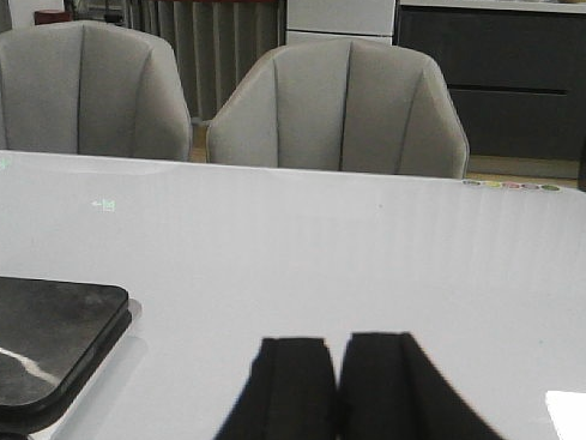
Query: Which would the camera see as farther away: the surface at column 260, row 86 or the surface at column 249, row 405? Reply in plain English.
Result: Between the surface at column 260, row 86 and the surface at column 249, row 405, the more distant from the lens is the surface at column 260, row 86.
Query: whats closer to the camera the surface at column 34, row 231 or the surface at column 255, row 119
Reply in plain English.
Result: Weighing the surface at column 34, row 231 against the surface at column 255, row 119 for camera distance, the nearer is the surface at column 34, row 231.
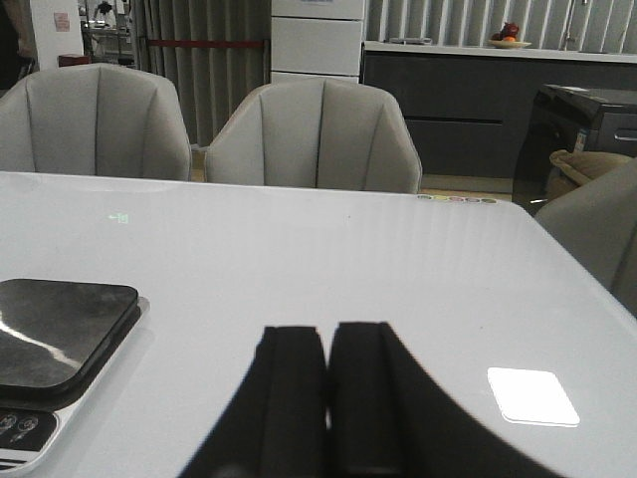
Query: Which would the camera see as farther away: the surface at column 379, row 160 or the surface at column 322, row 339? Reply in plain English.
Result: Between the surface at column 379, row 160 and the surface at column 322, row 339, the more distant from the lens is the surface at column 379, row 160.
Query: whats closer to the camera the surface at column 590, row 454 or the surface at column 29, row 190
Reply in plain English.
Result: Weighing the surface at column 590, row 454 against the surface at column 29, row 190 for camera distance, the nearer is the surface at column 590, row 454.
